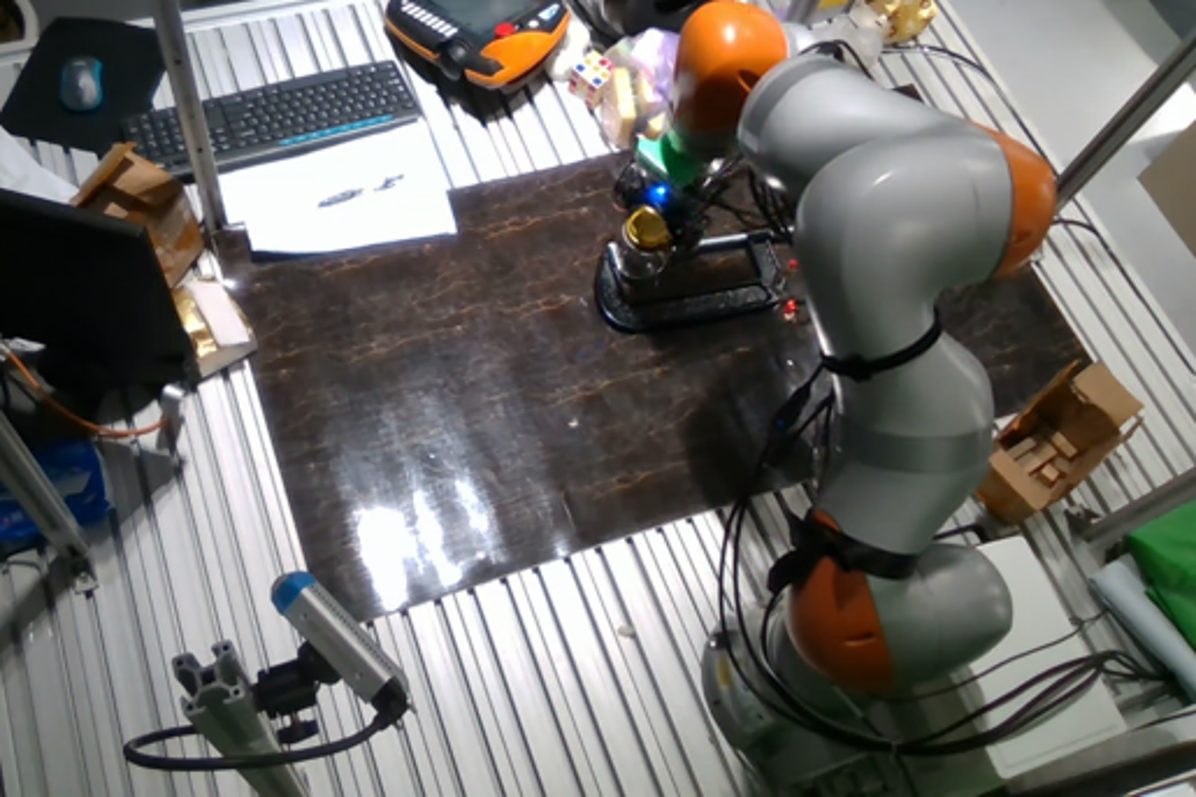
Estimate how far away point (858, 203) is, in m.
0.84
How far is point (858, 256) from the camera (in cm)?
84.8
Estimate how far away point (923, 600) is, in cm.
95.3
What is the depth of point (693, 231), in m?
1.45
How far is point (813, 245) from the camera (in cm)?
87.2
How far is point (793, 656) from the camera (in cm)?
99.3
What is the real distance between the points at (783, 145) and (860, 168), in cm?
15.7
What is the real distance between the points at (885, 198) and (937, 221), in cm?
4.4
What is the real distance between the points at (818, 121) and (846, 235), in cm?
18.8
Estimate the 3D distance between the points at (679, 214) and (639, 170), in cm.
8.4
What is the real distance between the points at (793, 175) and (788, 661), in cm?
46.3
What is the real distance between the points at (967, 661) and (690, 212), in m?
0.70
